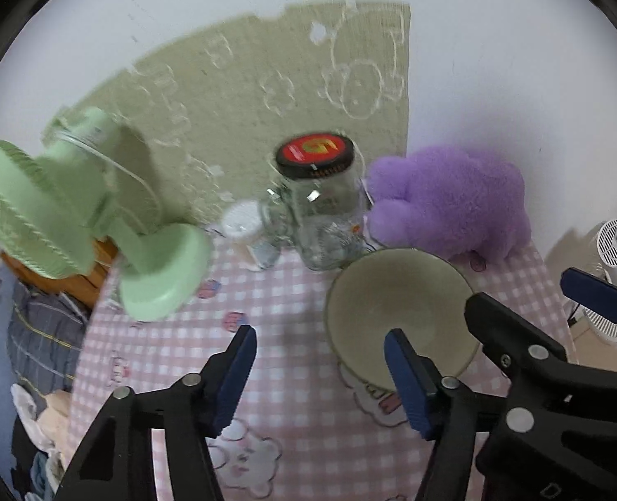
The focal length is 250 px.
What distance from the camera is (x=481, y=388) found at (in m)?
0.175

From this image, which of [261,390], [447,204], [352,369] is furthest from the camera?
[447,204]

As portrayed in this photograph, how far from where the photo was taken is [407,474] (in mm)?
141

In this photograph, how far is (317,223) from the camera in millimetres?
242

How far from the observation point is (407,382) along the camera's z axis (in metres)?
0.081

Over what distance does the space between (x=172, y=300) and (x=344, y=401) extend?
0.238 metres

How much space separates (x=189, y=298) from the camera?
299 millimetres

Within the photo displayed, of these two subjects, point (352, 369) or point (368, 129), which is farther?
point (368, 129)

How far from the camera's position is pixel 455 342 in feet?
0.541

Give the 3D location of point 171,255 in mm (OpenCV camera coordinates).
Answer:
(-196, 5, 327)

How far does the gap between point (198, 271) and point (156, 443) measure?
22.8cm

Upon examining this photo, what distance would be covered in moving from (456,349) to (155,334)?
331 mm

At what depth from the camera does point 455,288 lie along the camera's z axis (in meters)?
0.186

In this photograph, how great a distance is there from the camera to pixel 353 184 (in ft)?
0.742

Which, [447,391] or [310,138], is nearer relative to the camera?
[447,391]

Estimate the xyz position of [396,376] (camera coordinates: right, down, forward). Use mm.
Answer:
(37, 53, 93)

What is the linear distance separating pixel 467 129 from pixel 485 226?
127mm

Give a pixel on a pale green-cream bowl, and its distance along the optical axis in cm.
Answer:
(402, 307), 21.4 cm
